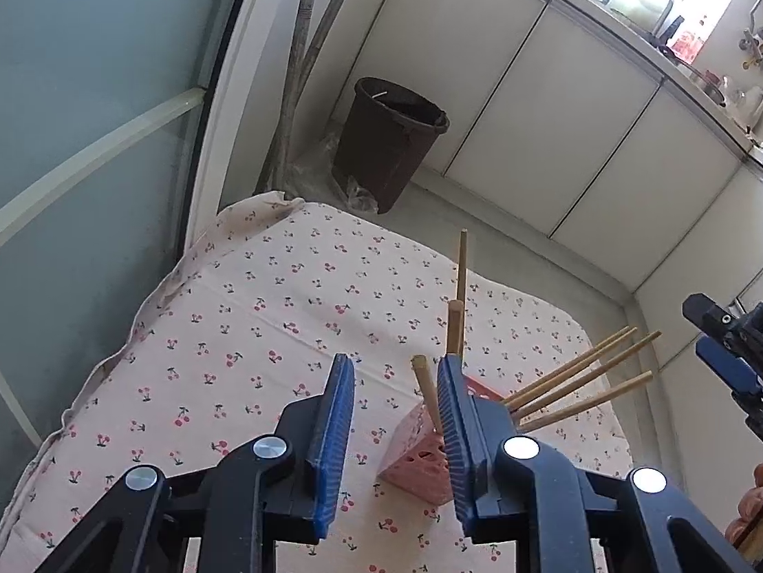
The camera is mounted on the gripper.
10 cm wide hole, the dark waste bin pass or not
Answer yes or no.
no

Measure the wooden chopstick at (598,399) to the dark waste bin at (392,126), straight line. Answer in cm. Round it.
about 81 cm

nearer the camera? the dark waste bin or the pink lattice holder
the pink lattice holder

